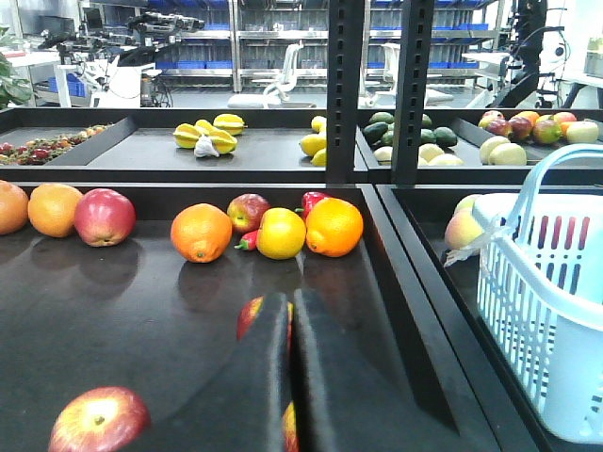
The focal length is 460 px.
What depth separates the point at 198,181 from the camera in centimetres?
99.8

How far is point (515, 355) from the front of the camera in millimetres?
484

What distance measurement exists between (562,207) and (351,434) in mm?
627

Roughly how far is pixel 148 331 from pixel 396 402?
0.559m

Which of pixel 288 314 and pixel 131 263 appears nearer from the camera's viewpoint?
pixel 288 314

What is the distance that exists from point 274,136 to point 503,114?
2.636ft

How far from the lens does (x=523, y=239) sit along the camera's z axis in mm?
446

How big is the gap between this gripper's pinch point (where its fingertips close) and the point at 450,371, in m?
0.346

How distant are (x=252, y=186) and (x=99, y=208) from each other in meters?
0.273

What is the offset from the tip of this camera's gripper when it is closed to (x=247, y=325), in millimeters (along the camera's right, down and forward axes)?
(-44, 91, 353)

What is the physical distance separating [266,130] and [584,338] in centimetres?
137.3

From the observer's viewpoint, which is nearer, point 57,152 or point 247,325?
point 247,325

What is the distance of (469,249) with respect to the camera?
498mm

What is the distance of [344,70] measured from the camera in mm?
836

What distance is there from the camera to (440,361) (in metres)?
0.428

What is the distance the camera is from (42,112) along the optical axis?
1707mm

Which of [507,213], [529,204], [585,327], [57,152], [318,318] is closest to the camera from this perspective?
[318,318]

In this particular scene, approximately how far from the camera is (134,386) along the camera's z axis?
1.611ft

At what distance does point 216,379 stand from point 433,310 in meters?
0.472

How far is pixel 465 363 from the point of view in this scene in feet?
1.393

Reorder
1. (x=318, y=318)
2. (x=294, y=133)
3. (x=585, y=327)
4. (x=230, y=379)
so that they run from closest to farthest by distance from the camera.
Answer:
(x=230, y=379) → (x=318, y=318) → (x=585, y=327) → (x=294, y=133)

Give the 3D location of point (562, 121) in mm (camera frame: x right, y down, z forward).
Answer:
(893, -282, 1545)

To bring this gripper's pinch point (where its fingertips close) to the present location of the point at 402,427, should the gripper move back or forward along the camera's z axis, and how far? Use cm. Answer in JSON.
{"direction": "back", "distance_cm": 5.7}

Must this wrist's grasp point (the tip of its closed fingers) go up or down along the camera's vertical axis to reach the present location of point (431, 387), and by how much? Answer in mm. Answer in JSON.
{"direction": "down", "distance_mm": 134}

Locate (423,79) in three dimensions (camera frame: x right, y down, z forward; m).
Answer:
(0.236, -0.226, 0.831)

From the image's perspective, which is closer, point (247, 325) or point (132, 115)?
point (247, 325)

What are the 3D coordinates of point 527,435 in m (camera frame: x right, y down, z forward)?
(0.176, 0.171, 0.350)
